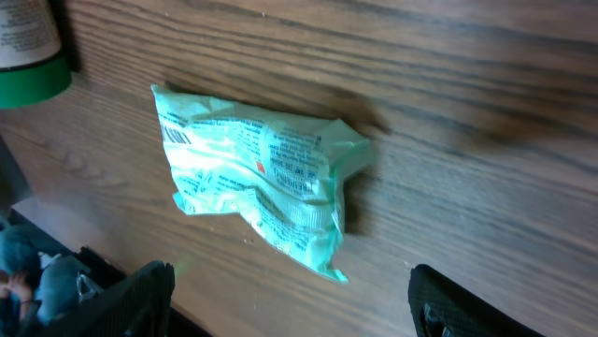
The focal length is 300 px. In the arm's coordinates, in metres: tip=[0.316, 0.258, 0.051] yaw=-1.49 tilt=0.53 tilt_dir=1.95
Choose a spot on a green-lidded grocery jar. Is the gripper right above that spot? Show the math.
Green-lidded grocery jar: at (34, 66)
Going straight down, the gripper lands at: (346, 202)
Error right in the picture ≈ -0.194 m
Error up in the picture ≈ 0.033 m
Picture right, in the arm's axes = (cos(yaw), sin(yaw)) = (cos(-1.49), sin(-1.49)) = (0.081, -0.997)
Picture up, in the arm's axes = (-sin(yaw), cos(yaw)) = (0.997, 0.081)
Move = error right × picture right + error up × picture up = -0.194 × (0.081, -0.997) + 0.033 × (0.997, 0.081) = (0.017, 0.196) m
New position = tip + move = (0.316, 0.258) + (0.017, 0.196) = (0.333, 0.454) m
Distance to move = √(0.017² + 0.196²) = 0.197 m
Lined up (within 0.02 m)? 0.197 ≥ 0.02, so no
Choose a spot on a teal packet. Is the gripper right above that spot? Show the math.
Teal packet: at (263, 163)
Going straight down, the gripper lands at: (346, 202)
Error right in the picture ≈ -0.037 m
Error up in the picture ≈ 0.010 m
Picture right, in the arm's axes = (cos(yaw), sin(yaw)) = (cos(-1.49), sin(-1.49)) = (0.081, -0.997)
Picture up, in the arm's axes = (-sin(yaw), cos(yaw)) = (0.997, 0.081)
Move = error right × picture right + error up × picture up = -0.037 × (0.081, -0.997) + 0.010 × (0.997, 0.081) = (0.007, 0.038) m
New position = tip + move = (0.316, 0.258) + (0.007, 0.038) = (0.323, 0.296) m
Distance to move = √(0.007² + 0.038²) = 0.039 m
Lined up (within 0.02 m)? 0.039 ≥ 0.02, so no
